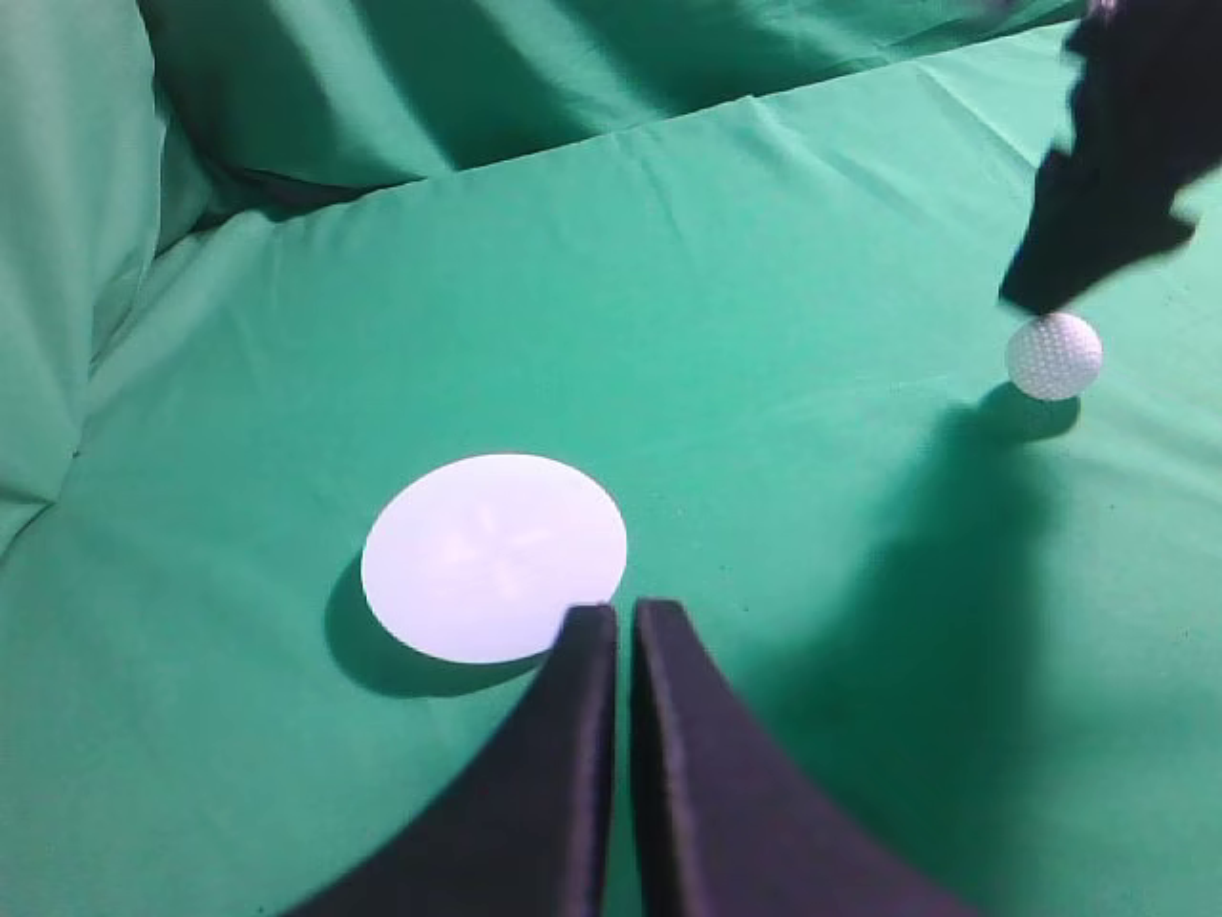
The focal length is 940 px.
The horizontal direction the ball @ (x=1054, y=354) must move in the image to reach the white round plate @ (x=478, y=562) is left.
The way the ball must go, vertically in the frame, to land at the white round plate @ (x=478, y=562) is down.
